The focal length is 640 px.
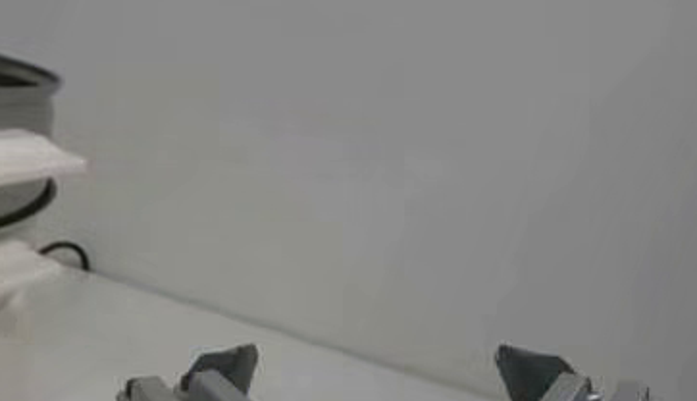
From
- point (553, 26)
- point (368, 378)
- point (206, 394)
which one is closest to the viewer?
point (206, 394)

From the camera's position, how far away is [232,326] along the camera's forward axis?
0.605 meters

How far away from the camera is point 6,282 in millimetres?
306

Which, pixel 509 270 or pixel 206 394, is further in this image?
pixel 509 270

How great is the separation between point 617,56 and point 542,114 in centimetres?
7.1

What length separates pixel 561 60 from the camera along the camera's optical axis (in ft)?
1.673

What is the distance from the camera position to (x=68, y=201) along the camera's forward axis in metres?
0.663

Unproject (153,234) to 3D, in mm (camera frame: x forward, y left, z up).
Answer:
(642, 197, -34)

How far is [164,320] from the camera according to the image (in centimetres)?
59.2

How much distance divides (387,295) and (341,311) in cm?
4.8

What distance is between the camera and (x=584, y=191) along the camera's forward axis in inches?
20.58

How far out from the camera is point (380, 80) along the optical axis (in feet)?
1.818

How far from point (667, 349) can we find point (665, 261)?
77mm

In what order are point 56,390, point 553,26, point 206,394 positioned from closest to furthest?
point 206,394 → point 56,390 → point 553,26

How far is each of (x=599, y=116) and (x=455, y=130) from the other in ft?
0.378

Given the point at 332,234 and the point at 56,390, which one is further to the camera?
the point at 332,234

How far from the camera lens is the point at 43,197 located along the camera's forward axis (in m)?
0.383

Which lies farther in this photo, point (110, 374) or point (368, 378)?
point (368, 378)

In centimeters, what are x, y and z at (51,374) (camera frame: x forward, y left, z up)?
(46.7, 22.0, -12.9)

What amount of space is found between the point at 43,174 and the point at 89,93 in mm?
371

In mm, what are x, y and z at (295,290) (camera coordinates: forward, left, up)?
(608, 51, -86)

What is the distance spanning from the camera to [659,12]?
48.5 centimetres

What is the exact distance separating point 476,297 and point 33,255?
0.363 meters
